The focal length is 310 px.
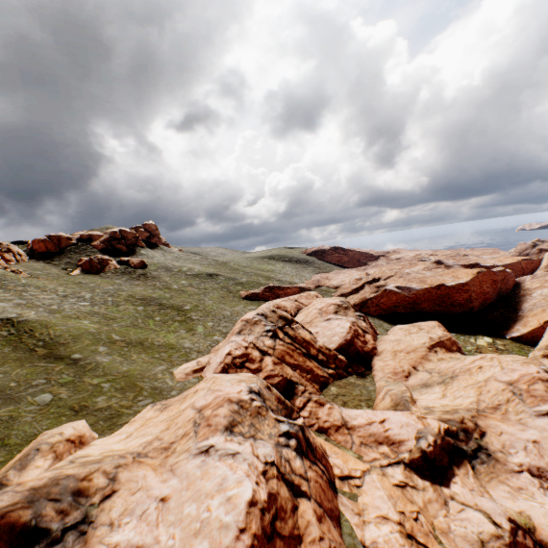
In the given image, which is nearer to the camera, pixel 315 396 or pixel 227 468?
pixel 227 468

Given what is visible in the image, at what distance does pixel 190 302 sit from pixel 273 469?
134 feet

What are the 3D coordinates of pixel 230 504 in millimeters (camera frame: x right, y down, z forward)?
(-1909, 10032, 13072)

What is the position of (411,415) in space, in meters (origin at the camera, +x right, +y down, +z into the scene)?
(11.92, 12.43, 26.56)

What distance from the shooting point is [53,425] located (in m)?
23.0

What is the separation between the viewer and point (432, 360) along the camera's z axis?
130 feet

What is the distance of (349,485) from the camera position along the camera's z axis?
21411 millimetres

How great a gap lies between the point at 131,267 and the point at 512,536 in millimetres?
66982

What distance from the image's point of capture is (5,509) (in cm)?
1394

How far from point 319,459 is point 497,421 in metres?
17.2

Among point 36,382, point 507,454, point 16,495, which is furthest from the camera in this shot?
point 36,382

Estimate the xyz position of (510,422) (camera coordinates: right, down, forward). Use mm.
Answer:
(19996, 12615, 25786)

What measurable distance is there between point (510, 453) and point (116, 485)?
1100 inches

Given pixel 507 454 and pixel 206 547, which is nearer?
pixel 206 547

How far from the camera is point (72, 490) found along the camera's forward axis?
617 inches

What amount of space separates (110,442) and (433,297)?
5911 cm

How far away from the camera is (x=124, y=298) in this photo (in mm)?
51537

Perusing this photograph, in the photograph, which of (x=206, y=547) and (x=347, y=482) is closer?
(x=206, y=547)

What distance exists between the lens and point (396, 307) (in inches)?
2391

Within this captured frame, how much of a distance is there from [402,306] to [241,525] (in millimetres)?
55685

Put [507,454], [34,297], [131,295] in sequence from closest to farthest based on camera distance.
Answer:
[507,454], [34,297], [131,295]

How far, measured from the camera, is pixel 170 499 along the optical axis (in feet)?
49.3

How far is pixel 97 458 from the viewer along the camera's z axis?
1823cm
